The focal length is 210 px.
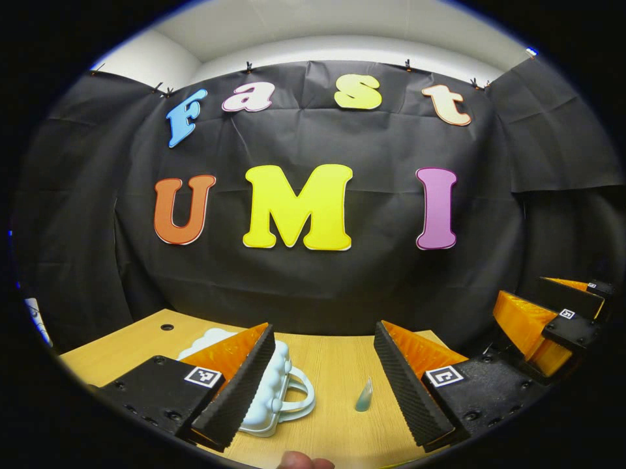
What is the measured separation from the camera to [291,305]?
60.4 cm

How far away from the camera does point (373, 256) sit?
22.67 inches

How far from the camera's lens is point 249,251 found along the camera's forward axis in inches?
23.96

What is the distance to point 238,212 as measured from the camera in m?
0.615

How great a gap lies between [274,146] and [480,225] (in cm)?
75.0

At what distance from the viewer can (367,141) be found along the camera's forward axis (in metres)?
0.566

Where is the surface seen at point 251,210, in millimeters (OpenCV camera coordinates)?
(-188, -82, 606)

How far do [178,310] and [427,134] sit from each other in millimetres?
1173

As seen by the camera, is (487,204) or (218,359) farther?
(487,204)

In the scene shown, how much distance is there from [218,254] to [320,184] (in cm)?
40.8

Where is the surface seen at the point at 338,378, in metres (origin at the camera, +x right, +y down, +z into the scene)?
(0.055, 0.409, 0.394)

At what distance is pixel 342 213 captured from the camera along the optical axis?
1.886 ft

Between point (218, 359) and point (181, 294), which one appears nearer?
point (218, 359)

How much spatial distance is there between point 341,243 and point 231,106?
28.05 inches

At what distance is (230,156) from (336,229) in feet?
1.475

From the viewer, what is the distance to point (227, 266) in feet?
2.031

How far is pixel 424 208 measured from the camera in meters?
0.551

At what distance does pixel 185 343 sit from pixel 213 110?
95.1cm

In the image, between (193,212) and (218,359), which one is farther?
(193,212)

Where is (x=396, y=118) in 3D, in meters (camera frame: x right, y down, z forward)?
(0.269, -0.446, 0.552)

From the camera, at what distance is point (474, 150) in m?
0.520
